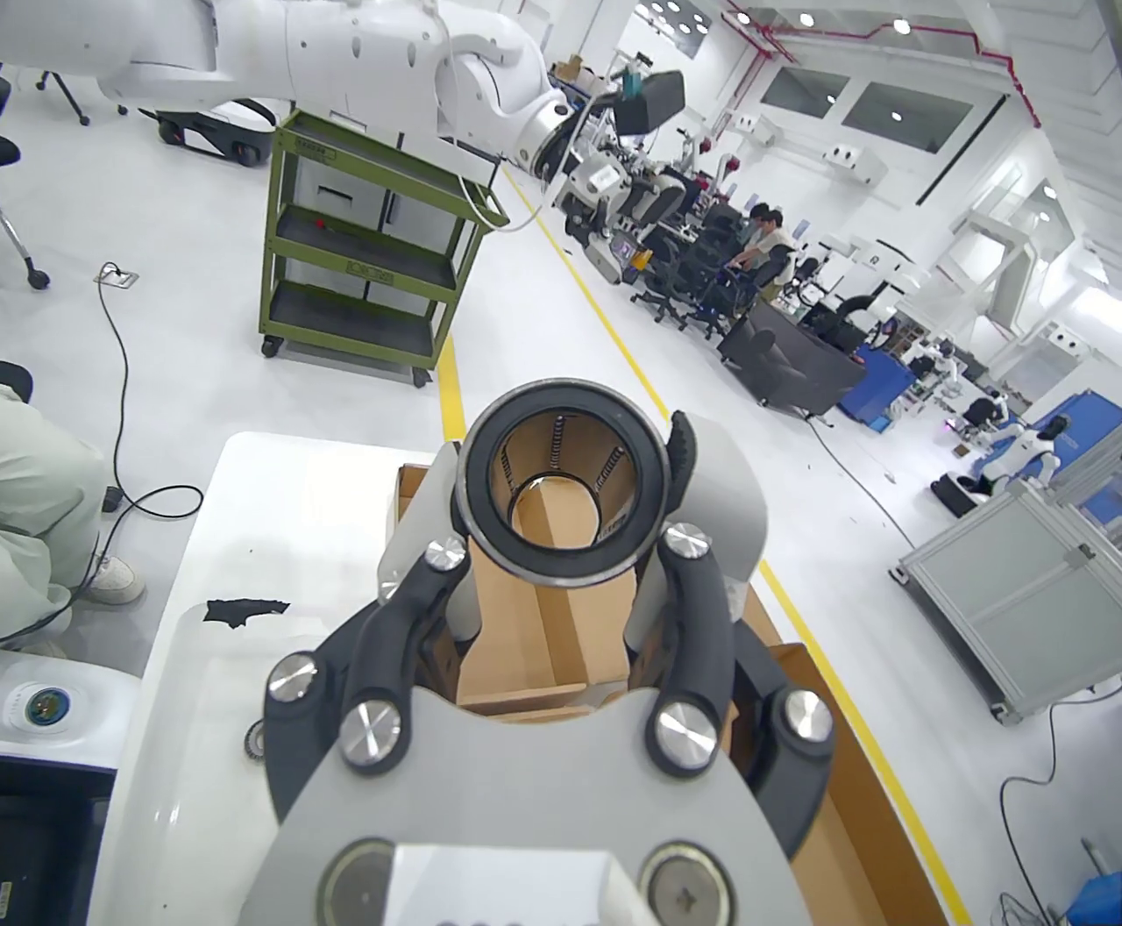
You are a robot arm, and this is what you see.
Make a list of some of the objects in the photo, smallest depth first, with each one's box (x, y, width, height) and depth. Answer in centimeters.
cardboard box: [394, 467, 554, 459], 54.1 cm
white sneaker: [82, 556, 63, 49], 82.1 cm
black plastic piece: [102, 486, 22, 27], 95.6 cm
green utility cart: [259, 110, 249, 277], 146.4 cm
black sofa: [719, 303, 147, 112], 287.8 cm
black office chair: [631, 234, 95, 97], 348.4 cm

